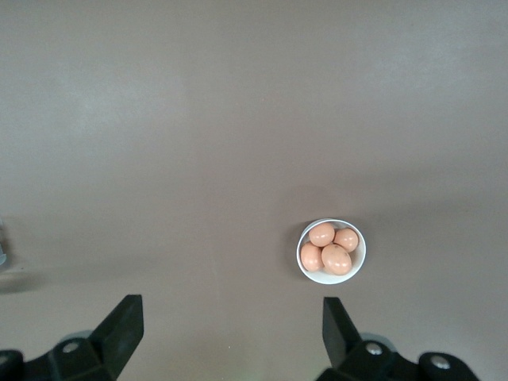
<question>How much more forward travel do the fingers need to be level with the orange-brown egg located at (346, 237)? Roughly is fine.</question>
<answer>approximately 348 mm</answer>
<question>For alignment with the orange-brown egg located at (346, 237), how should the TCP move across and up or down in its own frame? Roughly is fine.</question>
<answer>right by 167 mm and down by 59 mm</answer>
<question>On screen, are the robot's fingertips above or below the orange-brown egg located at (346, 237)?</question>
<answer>below</answer>
